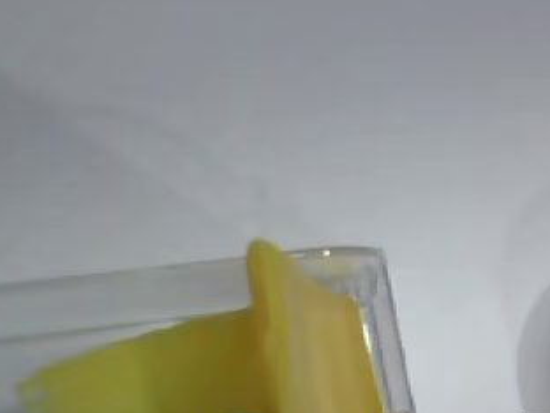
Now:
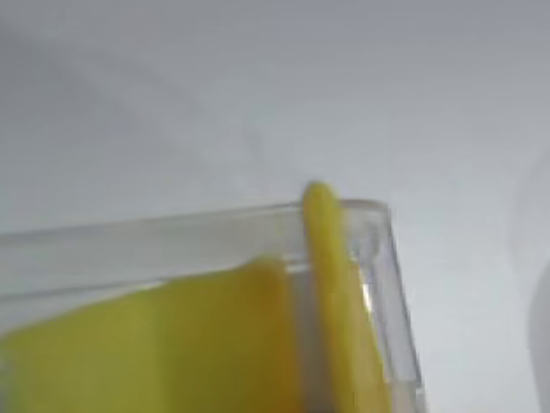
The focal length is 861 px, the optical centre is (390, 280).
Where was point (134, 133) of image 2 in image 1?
[157, 188]
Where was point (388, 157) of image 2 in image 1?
[386, 207]
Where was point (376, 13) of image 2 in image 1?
[375, 76]
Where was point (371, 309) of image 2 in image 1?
[370, 346]
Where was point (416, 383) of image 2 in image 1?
out of view
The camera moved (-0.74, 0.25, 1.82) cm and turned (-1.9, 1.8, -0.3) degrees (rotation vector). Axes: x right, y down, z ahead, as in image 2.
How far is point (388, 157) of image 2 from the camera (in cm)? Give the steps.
Match in image 1: (386, 207)
Lens distortion: small
Without the rotation = (386, 207) rotated by (1.9, -1.8, 0.3) degrees = (359, 178)
Parallax in x = 359 - 388 = -29 px
Pixels from centre = 359 - 390 = -31 px
Depth = (focal length * move right - pixels from centre * move ahead) / parallax = (861 * (-0.74) - (-31) * 1.82) / (-29) = (-637.14 - (-56.42)) / (-29) = -580.72 / (-29) = 20.0 cm
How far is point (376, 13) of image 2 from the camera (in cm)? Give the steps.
Match in image 1: (375, 76)
Lens distortion: small
Without the rotation = (375, 76) rotated by (1.9, -1.8, 0.3) degrees = (349, 45)
Parallax in y = 45 - 13 = 32 px
Pixels from centre = 45 - 280 = -235 px
Depth = (focal length * move down - pixels from centre * move ahead) / parallax = (861 * 0.25 - (-235) * 1.82) / 32 = (215.25 - (-427.7)) / 32 = 642.95 / 32 = 20.1 cm
